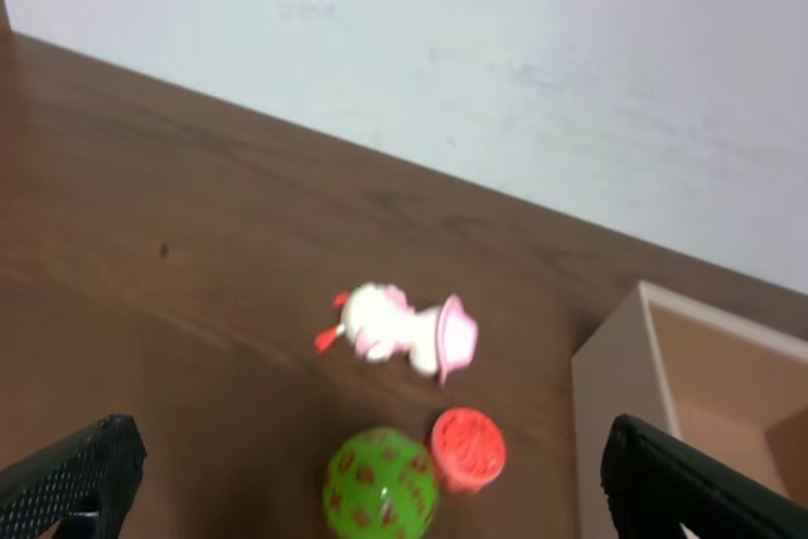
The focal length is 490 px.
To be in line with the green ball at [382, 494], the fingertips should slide 0.010m to the right.
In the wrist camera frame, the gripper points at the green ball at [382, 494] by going down.
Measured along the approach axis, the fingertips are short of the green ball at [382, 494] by 0.104m.
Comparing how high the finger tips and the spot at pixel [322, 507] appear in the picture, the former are higher.
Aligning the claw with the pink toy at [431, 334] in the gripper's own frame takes 0.051m to the right and 0.131m down.
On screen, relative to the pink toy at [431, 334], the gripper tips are lower.
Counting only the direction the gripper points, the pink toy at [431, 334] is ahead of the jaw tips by 0.234m.
